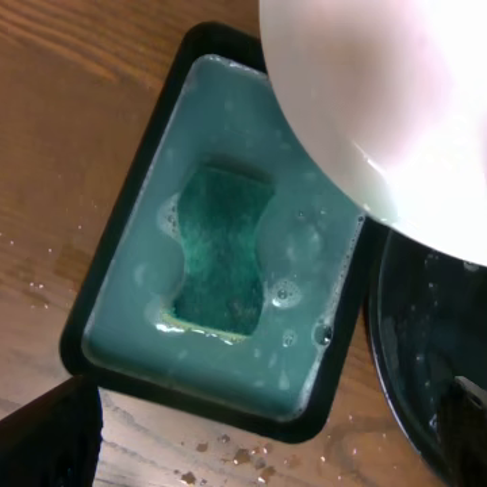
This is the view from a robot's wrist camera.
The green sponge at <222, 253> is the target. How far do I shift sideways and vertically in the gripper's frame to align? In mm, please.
Go 38 millimetres to the left and 81 millimetres down.
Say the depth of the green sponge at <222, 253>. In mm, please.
It's roughly 333 millimetres from the lens.
